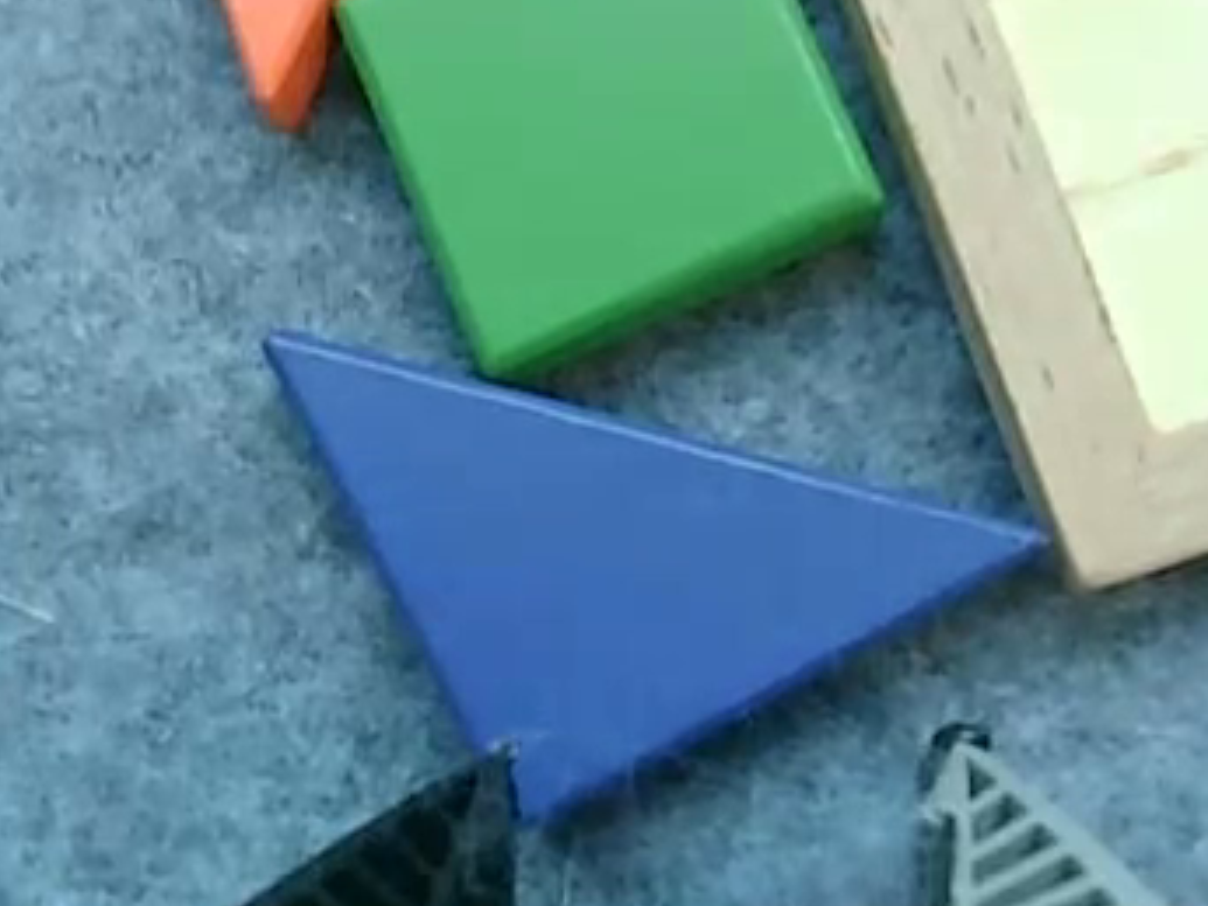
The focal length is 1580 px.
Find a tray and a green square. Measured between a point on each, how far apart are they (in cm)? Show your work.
Tray: pixel (999, 288), depth ≈ 12.2 cm
Green square: pixel (607, 96), depth ≈ 12.7 cm
Difference across the image ≈ 3.4 cm
Depth difference = 12.7 - 12.2 = 0.5 cm
Straight-line distance = √(difference across the image² + depth difference²) = √(3.4² + 0.5²) = 3.4 cm
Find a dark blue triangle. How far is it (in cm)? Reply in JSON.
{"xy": [635, 568], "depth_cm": 12.3}
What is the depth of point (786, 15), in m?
0.126
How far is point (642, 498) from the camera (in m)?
0.124
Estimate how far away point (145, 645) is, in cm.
13.6
